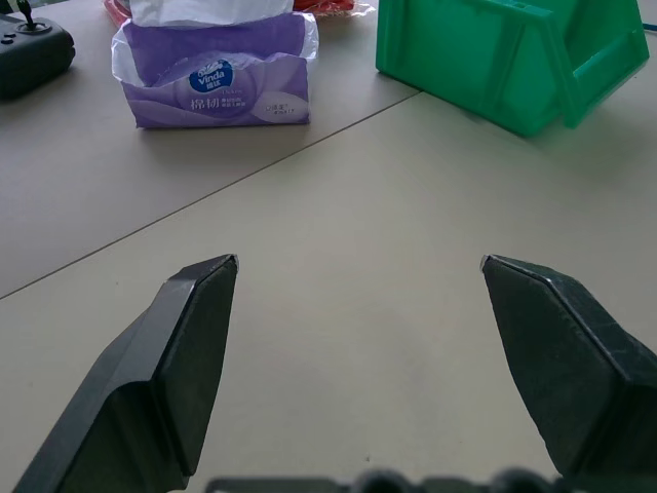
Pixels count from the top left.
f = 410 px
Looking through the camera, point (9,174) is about 24.9 cm away.
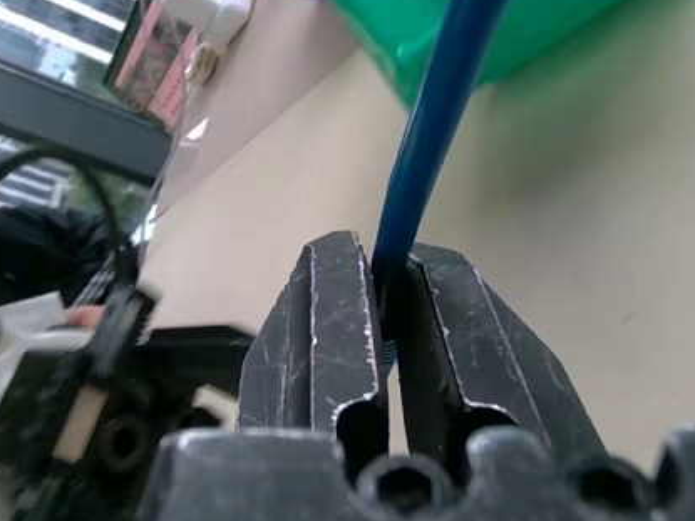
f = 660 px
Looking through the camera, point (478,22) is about 7.2 cm away.
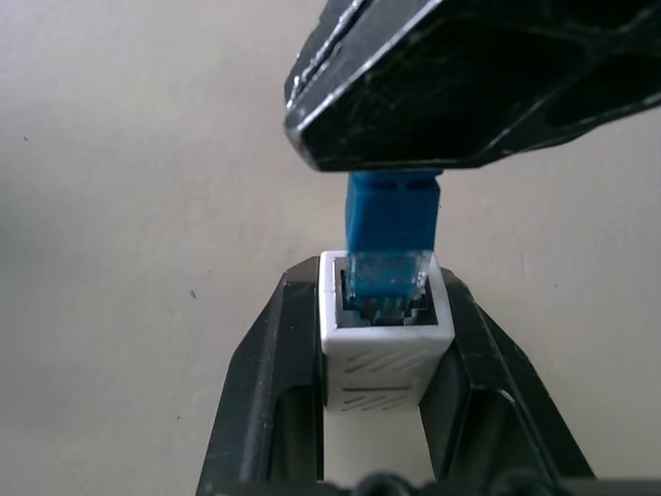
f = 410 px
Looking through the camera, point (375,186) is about 6.0 cm away.
